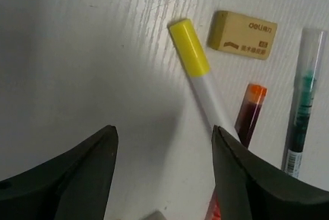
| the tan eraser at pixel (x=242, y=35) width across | 0.8 in |
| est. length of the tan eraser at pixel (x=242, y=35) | 1.5 in |
